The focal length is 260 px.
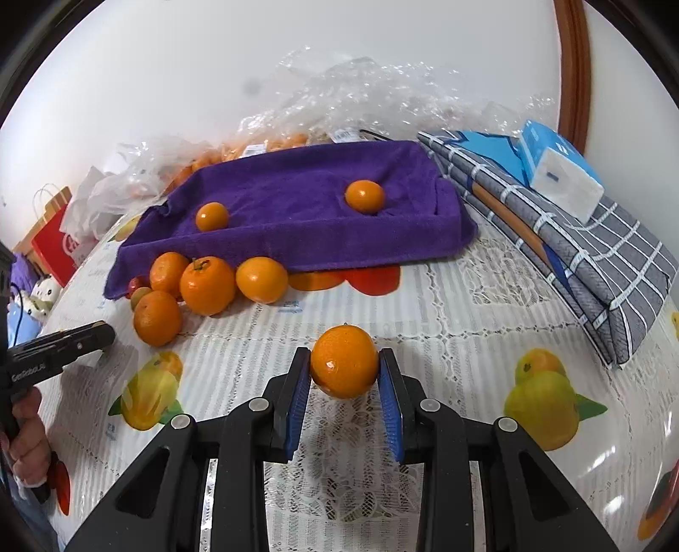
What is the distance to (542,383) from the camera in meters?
0.11

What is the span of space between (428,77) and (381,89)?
0.291ft

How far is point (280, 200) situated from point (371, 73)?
1.007 feet

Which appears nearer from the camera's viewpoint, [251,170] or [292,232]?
[292,232]

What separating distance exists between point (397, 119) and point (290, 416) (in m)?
0.44

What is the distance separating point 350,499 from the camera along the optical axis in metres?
0.09

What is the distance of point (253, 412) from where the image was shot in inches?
2.78

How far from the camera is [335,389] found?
0.336 feet

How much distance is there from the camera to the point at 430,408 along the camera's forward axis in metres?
0.07

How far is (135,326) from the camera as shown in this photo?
0.15 metres

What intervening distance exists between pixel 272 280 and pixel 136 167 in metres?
0.38

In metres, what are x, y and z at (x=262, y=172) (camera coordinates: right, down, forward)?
(-0.117, -0.167, 0.334)

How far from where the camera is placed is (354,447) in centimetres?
10.7

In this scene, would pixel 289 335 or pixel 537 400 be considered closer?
pixel 537 400

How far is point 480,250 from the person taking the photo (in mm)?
193

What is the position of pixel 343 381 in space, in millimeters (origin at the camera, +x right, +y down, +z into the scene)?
(0, 37, 101)

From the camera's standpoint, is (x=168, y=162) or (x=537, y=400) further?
(x=168, y=162)
